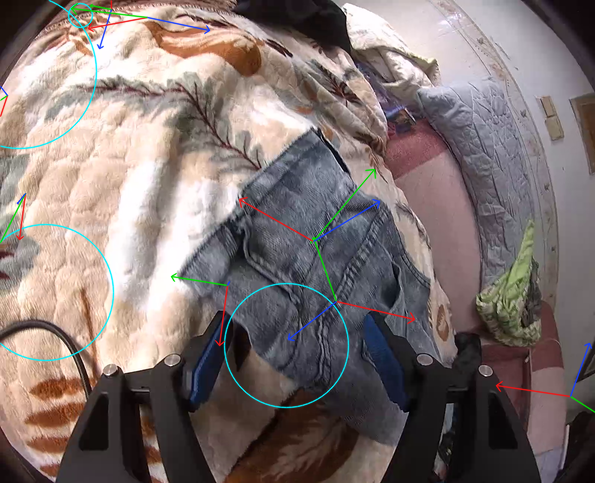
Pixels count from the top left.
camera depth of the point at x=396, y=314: 190 mm
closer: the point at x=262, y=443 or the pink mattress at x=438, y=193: the point at x=262, y=443
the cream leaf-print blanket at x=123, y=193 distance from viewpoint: 92 mm
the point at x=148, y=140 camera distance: 103 mm
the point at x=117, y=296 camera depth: 82 mm
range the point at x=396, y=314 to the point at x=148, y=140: 235 mm
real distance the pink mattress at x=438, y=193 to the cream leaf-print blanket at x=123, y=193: 620 mm
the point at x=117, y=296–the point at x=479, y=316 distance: 907 mm
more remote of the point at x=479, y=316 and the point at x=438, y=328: the point at x=479, y=316
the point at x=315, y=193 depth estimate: 162 mm
